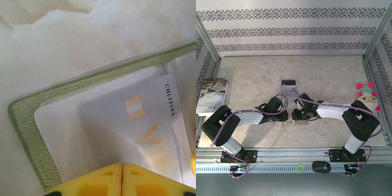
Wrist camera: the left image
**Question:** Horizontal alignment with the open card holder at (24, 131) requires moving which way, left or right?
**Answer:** left

